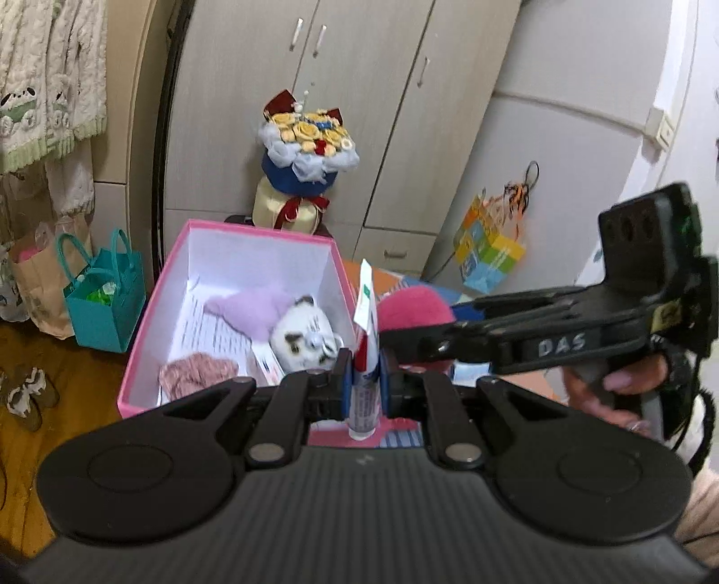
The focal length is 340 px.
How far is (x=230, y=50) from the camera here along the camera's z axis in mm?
725

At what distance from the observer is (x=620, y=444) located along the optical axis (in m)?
0.048

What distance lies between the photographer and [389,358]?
0.433 ft

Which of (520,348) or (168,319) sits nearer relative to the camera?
(520,348)

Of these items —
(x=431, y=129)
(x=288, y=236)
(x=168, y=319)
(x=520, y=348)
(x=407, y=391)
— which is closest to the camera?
(x=407, y=391)

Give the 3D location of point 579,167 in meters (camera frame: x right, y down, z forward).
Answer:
(0.594, -0.300, 0.744)

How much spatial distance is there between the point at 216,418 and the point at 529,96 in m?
1.230

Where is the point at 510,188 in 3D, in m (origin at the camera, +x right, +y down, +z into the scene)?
(0.449, -0.266, 0.924)

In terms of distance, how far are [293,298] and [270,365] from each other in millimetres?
143

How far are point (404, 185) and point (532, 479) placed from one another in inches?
46.96

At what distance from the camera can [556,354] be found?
0.128 m

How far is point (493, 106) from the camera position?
1108 millimetres

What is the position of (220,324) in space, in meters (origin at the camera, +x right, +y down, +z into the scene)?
(-0.185, 0.062, 0.407)

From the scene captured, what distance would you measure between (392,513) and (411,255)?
1355mm

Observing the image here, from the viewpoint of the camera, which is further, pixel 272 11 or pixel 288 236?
pixel 272 11

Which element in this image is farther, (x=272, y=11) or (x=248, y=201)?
(x=248, y=201)

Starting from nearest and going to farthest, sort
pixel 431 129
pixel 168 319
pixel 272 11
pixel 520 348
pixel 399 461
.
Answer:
pixel 399 461
pixel 520 348
pixel 168 319
pixel 272 11
pixel 431 129

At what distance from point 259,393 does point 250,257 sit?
1.218 feet

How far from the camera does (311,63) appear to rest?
0.827m

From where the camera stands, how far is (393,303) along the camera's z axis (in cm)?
18.7

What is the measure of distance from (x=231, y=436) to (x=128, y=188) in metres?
1.215

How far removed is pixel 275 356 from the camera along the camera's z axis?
0.351 meters

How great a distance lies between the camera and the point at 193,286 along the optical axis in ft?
1.418
